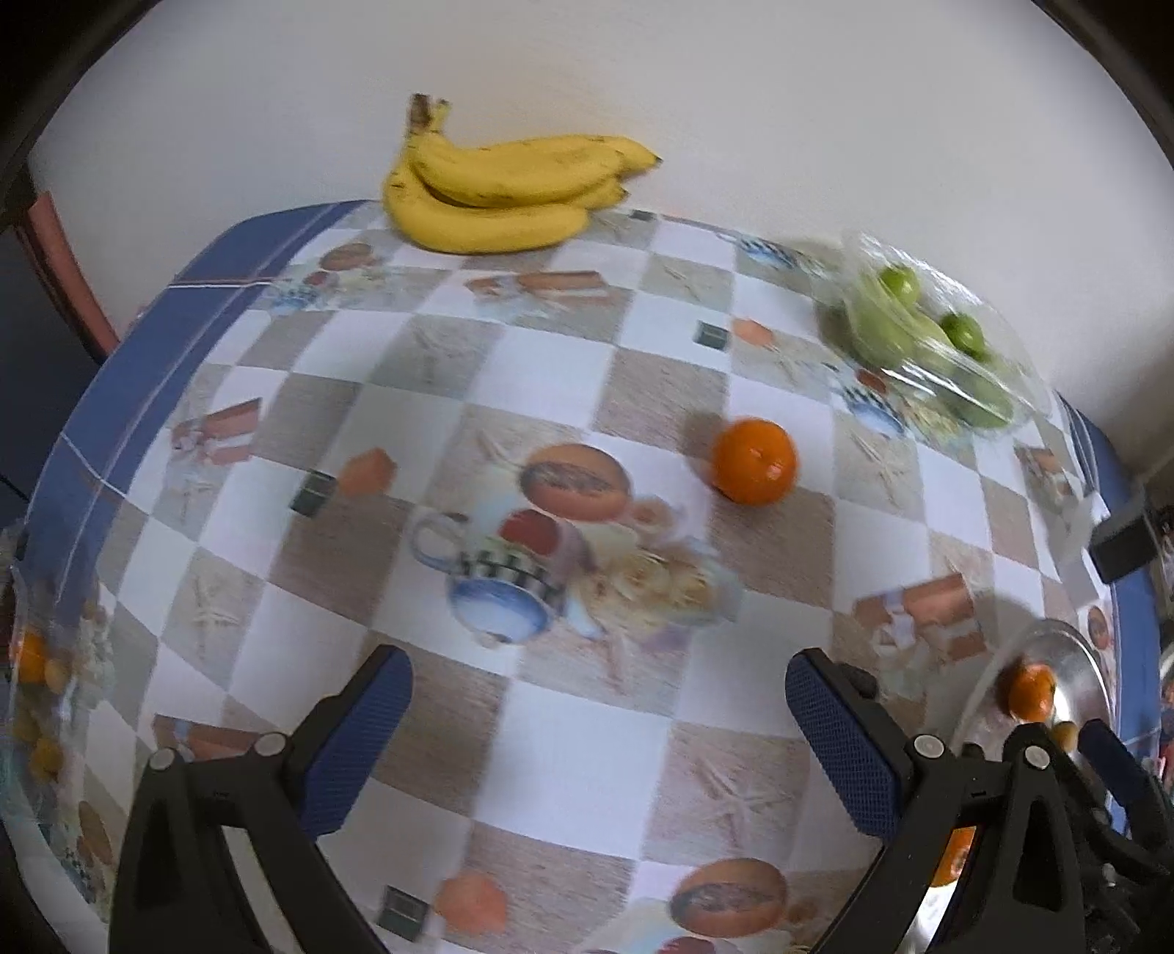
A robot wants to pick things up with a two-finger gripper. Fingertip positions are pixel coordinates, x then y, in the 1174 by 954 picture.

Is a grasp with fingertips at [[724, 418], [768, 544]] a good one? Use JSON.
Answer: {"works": true}

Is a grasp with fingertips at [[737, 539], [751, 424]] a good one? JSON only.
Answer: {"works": true}

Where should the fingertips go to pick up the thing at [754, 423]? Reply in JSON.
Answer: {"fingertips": [[693, 440], [799, 514]]}

